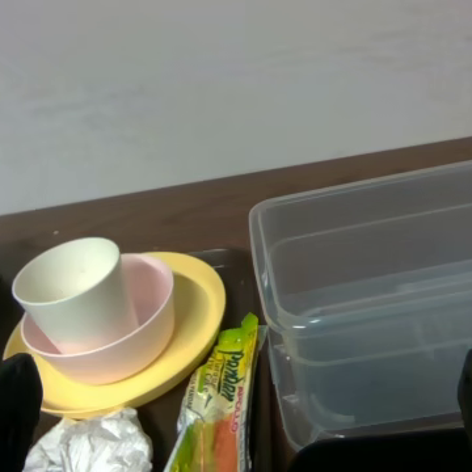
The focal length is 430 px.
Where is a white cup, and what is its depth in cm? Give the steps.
Location: (89, 289)
Endpoints: (26, 309), (125, 284)
Apparent span = sqrt((125 - 26)**2 + (309 - 284)**2) = 102 px
Physical span ~ 6.4 cm
Distance = focal length * physical span / apparent span = 430 * 6.4 / 102 = 27.0 cm
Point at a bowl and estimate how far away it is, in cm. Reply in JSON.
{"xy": [97, 366], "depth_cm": 29.5}
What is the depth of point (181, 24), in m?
0.518
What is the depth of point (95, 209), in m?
0.612
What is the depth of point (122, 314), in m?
0.301
